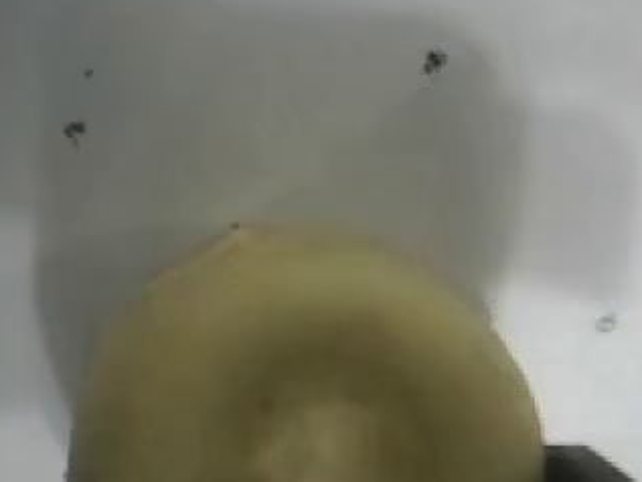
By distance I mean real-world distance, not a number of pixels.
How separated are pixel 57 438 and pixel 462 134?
7.1cm

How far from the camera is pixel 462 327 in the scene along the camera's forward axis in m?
0.114

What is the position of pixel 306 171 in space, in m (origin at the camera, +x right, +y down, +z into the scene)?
(-0.002, -0.009, 0.134)

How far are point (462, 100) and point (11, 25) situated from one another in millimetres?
58

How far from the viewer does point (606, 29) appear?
0.133 meters

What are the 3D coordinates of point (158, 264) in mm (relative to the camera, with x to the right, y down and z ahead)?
(-21, 3, 137)

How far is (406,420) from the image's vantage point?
0.350ft

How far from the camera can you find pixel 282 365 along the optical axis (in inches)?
4.19

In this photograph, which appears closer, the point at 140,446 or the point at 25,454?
the point at 140,446

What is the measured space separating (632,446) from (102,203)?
3.24 inches

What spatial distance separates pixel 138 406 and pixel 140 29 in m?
0.048

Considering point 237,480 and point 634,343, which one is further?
point 634,343

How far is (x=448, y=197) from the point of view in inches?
5.39

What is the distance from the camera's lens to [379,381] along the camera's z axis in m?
0.107

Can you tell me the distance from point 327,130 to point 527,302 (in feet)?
0.120

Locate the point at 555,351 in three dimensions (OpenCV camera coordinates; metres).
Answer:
(0.032, 0.015, 0.146)

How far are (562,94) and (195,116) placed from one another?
1.83 inches

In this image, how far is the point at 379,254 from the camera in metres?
0.123

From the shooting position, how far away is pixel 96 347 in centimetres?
14.1

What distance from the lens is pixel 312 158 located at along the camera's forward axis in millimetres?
134

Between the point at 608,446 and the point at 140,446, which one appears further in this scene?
the point at 608,446
